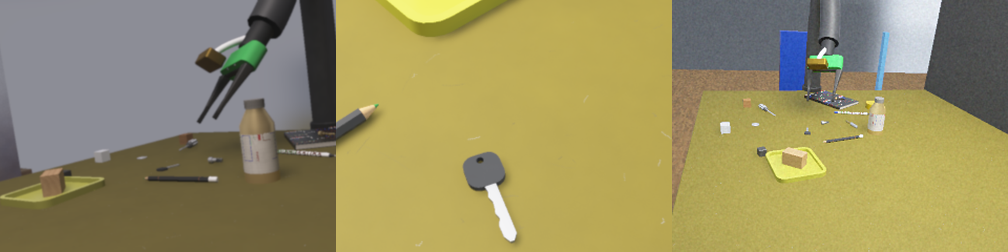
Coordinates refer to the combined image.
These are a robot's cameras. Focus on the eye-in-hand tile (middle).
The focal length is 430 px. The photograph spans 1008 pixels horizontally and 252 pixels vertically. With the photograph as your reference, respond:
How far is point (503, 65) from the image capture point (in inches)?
10.83

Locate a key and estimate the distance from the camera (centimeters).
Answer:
(489, 182), 21.6 centimeters

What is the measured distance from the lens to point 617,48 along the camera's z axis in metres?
0.279

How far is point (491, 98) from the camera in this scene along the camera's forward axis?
258 mm

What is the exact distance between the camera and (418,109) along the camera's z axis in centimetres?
25.5

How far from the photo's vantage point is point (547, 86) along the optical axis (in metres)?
0.261

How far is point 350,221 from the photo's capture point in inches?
8.25

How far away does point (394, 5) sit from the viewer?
0.305 meters
